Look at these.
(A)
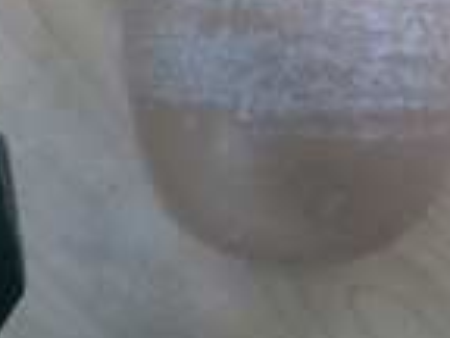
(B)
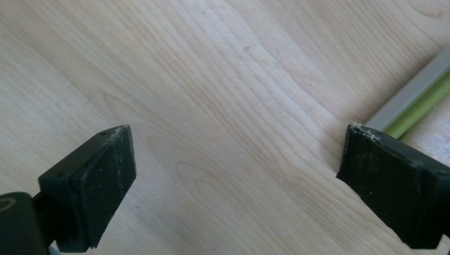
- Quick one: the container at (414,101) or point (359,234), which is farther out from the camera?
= point (359,234)
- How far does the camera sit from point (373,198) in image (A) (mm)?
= 108
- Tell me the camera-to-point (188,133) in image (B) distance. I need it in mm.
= 182
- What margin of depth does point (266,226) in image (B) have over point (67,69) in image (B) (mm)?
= 28
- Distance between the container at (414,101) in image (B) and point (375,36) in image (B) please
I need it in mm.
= 58
